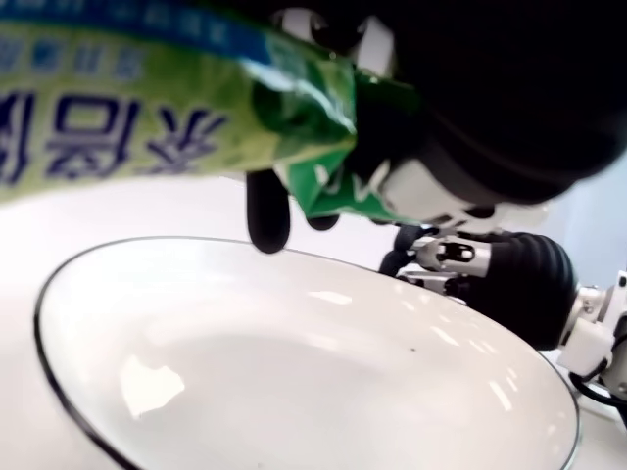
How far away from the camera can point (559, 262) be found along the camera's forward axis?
18.9 centimetres

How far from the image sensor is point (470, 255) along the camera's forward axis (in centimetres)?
20.2

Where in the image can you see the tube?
[168, 117]

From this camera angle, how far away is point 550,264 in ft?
0.618
